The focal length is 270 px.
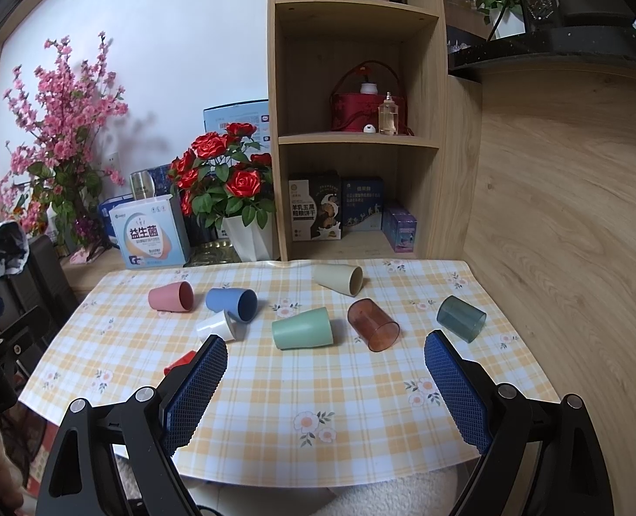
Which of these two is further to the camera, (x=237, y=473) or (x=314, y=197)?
(x=314, y=197)

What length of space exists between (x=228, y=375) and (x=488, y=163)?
0.766 m

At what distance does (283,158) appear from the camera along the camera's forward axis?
2.333 feet

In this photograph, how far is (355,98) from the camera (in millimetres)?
715

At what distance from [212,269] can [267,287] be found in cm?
20.1

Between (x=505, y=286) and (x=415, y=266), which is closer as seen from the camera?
(x=505, y=286)

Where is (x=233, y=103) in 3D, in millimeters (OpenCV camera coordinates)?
(-289, -529, 777)

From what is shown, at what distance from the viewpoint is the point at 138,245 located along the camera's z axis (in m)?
0.790

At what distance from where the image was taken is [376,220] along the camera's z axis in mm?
997

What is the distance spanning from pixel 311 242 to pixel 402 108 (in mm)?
559

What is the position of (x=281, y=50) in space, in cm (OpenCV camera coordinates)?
(-10.2, -56.4, 56.6)

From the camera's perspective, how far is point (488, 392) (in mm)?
65

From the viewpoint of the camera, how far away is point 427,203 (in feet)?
2.355

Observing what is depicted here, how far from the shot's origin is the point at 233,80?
31.37 inches

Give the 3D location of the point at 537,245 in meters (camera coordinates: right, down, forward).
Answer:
(0.451, -0.031, 0.417)

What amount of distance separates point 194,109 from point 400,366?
1068 millimetres

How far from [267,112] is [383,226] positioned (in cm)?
58.3

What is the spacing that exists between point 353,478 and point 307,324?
273mm

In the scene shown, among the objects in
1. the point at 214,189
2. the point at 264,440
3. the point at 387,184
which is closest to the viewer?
the point at 264,440

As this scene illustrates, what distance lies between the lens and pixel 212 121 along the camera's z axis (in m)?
0.799

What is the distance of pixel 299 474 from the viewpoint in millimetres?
276

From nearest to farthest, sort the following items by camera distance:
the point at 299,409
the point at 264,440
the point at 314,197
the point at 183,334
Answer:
the point at 264,440, the point at 299,409, the point at 183,334, the point at 314,197

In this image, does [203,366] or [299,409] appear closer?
[203,366]
